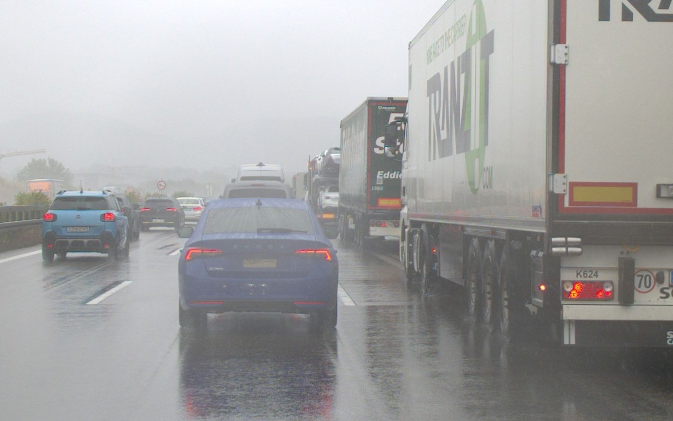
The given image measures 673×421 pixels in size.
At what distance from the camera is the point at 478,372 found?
43.5 ft

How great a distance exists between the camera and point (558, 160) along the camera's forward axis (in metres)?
13.2

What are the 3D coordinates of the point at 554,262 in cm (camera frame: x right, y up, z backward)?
(177, -41, -1328)

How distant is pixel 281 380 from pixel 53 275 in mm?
15152

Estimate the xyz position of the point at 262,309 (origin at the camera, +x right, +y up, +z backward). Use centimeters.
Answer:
(-77, -103, -1703)

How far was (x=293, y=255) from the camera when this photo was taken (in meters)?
17.1

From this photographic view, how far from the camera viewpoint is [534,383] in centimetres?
1336

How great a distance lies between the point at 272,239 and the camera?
17.1 metres

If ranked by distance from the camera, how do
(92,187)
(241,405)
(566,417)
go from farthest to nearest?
1. (92,187)
2. (241,405)
3. (566,417)

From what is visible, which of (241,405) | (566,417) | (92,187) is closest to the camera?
(566,417)

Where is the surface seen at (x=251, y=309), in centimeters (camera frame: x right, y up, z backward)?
(-89, -103, -1708)

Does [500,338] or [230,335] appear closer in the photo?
[500,338]

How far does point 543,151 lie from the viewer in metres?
13.3

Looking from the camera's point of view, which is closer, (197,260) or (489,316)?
(489,316)

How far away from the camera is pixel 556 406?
13.2 meters

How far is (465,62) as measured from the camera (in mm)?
13246

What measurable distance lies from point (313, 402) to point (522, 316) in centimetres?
427

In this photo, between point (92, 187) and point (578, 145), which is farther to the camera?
point (92, 187)

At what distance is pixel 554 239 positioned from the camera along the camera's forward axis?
13.3 m

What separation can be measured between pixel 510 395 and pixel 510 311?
0.67m

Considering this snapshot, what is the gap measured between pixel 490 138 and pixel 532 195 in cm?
57

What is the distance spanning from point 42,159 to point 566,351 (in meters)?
19.7

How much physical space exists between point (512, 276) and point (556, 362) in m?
0.77
